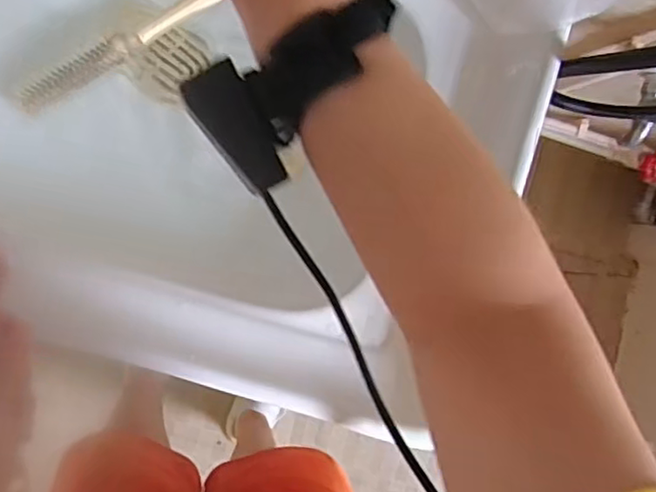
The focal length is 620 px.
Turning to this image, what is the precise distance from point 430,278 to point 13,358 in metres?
0.22

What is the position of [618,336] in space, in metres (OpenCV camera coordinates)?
(0.538, 0.164, 1.263)

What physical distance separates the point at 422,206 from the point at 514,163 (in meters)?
0.24

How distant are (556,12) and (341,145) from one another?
280mm

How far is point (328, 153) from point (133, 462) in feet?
1.67

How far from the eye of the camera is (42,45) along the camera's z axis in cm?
54.1

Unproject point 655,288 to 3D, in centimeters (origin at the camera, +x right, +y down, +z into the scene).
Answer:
(58.0, 7.1, 120.7)

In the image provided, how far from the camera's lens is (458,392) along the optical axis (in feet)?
0.84

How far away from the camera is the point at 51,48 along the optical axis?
54.5 cm

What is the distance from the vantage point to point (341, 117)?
276 mm

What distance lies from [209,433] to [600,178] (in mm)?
875

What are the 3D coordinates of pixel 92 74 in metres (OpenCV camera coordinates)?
(-0.203, -0.149, 0.504)

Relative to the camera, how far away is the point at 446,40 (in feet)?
1.59

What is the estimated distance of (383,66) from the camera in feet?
0.89

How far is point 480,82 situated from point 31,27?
39.9cm

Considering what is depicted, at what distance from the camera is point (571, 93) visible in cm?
85.9

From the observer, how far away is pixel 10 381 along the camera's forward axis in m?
0.32

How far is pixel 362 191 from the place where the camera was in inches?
10.96
